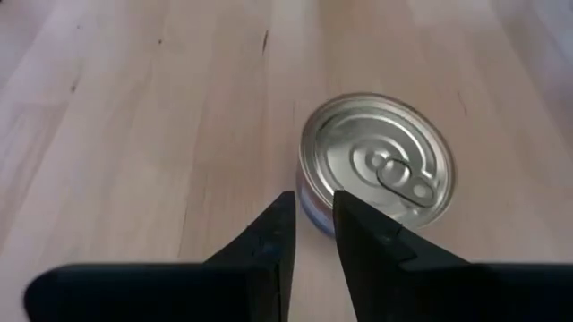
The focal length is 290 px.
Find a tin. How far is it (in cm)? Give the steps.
Pixel: (374, 155)
Opposite edges: (298, 168), (450, 155)
Apparent size = sqrt((450 - 298)^2 + (168 - 155)^2) = 153 px
Real size ≈ 8.7 cm
Distance from the camera = focal length * real size / apparent size = 290 * 8.7 / 153 = 16.5 cm
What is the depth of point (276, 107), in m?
0.22
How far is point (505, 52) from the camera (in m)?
0.28
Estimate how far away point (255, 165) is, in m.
0.20
